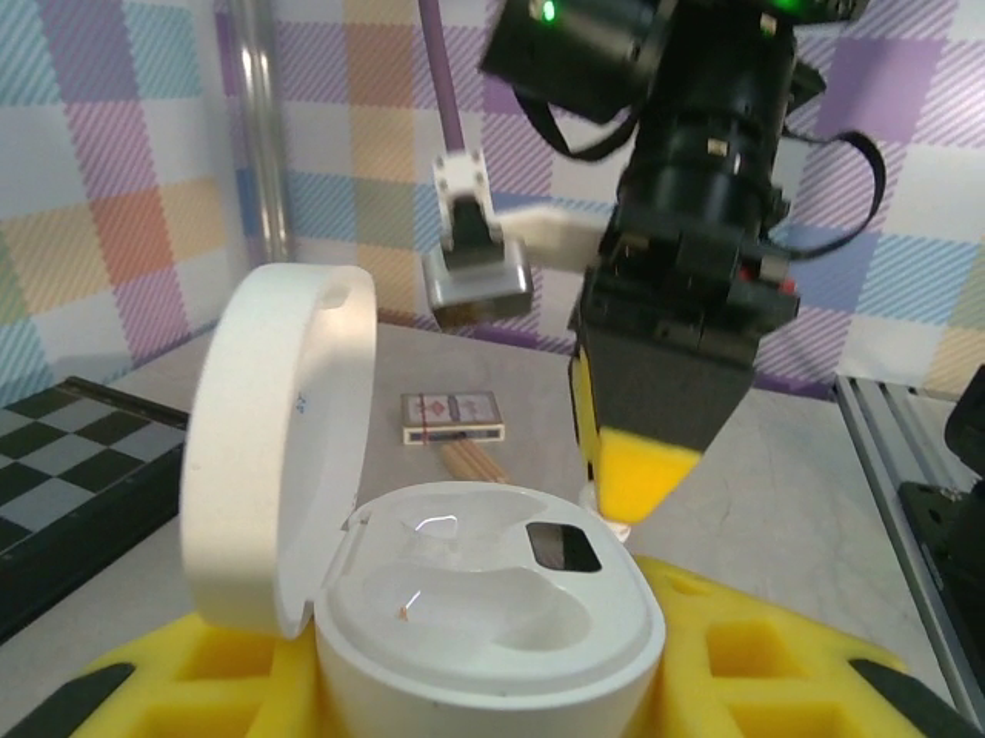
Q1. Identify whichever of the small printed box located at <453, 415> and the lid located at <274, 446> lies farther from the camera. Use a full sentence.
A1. Between the lid located at <274, 446> and the small printed box located at <453, 415>, the one that lies farther from the camera is the small printed box.

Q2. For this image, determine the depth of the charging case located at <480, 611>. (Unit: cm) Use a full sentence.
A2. Relative to the camera, the charging case located at <480, 611> sits at a depth of 6.2 centimetres.

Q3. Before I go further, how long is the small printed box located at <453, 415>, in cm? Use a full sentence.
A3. The object referred to as the small printed box located at <453, 415> is roughly 8.6 centimetres long.

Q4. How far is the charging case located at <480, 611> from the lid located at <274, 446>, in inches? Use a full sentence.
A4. As the crow flies, the charging case located at <480, 611> to the lid located at <274, 446> is 1.1 inches.

